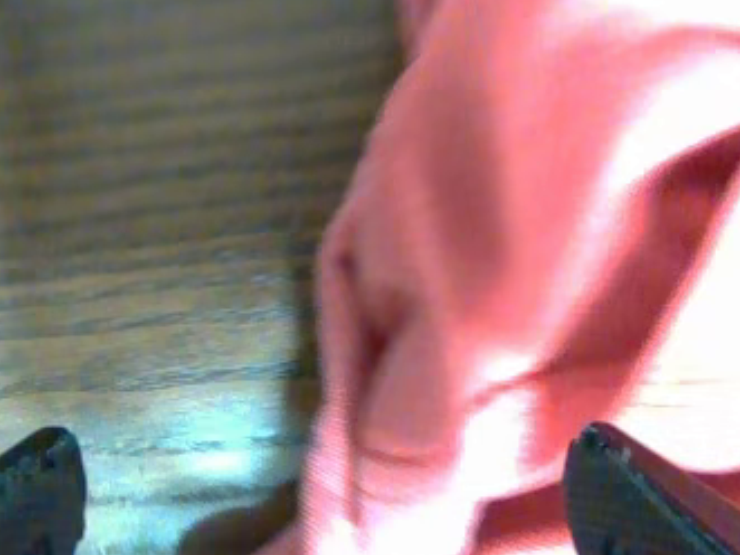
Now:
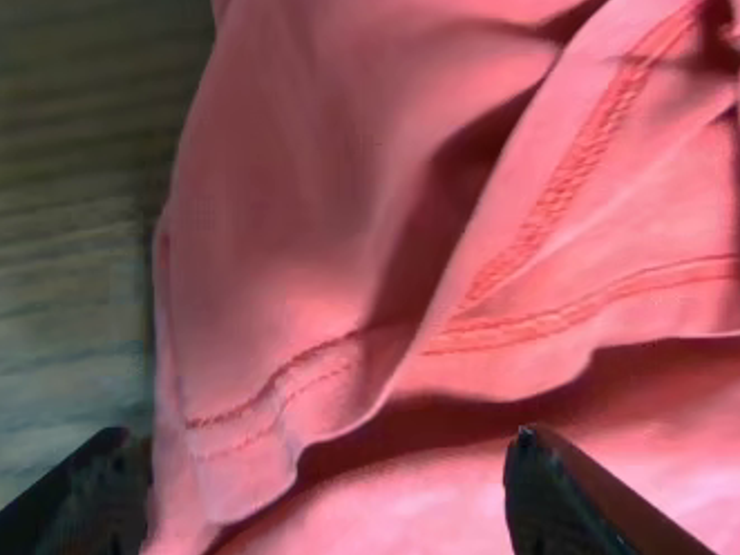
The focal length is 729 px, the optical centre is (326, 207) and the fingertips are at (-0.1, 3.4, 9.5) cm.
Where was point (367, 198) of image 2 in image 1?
[576, 220]
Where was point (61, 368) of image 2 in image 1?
[192, 388]
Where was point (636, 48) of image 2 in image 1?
out of view
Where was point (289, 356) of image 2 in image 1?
[473, 391]
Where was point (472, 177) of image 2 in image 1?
[692, 209]
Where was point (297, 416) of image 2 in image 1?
[473, 462]
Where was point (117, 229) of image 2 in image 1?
[266, 237]
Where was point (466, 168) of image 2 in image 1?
[682, 199]
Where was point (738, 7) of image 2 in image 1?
out of view
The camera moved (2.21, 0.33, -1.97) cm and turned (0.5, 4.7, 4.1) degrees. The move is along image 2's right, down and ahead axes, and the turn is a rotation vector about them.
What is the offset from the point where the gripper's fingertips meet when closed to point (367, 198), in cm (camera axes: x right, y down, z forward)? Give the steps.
In image 1: (576, 220)
Lens distortion: small
Without the rotation = (576, 220) rotated by (-0.5, -4.7, -4.1) degrees = (511, 211)
Shift in x = 511 - 367 = 144 px
Pixels from centre = 511 - 326 = 185 px
Depth = (focal length * move right - pixels from centre * move ahead) / shift = (729 * 2.21 - 185 * (-1.97)) / 144 = (1611.09 - (-364.45)) / 144 = 1975.54 / 144 = 13.7 cm
Right of the camera = (x - centre x) * depth / focal length = (367 - 326) * 13.7 / 729 = 0.8 cm
Down from the camera = (y - centre y) * depth / focal length = (198 - 207) * 13.7 / 729 = -0.2 cm
From the fingertips = (right, down, depth) - fingertips = (0.8, -0.2, 13.7) - (-0.1, 3.4, 9.5) = (0.9, -3.6, 4.2) cm
Between the fingers? no
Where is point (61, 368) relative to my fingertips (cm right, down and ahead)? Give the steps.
In image 1: (192, 388)
Lens distortion: small
Without the rotation = (192, 388) rotated by (-0.5, -4.7, -4.1) degrees = (143, 410)
Shift in x = 143 - 61 = 82 px
Pixels from centre = 143 - 326 = -183 px
Depth = (focal length * move right - pixels from centre * move ahead) / shift = (729 * 2.21 - (-183) * (-1.97)) / 82 = (1611.09 - 360.51) / 82 = 1250.58 / 82 = 15.3 cm
Right of the camera = (x - centre x) * depth / focal length = (61 - 326) * 15.3 / 729 = -5.6 cm
Down from the camera = (y - centre y) * depth / focal length = (368 - 207) * 15.3 / 729 = 3.4 cm
From the fingertips = (right, down, depth) - fingertips = (-5.6, 3.4, 15.3) - (-0.1, 3.4, 9.5) = (-5.5, 0.0, 5.8) cm
Between the fingers? no
